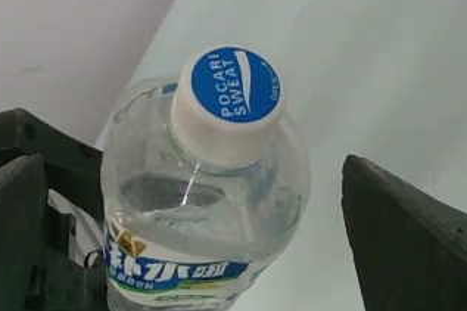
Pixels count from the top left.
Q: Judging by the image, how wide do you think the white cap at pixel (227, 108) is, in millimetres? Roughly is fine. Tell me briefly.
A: Looks like 30 mm.
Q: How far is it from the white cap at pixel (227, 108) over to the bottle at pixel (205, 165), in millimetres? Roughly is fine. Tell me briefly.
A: Around 23 mm.
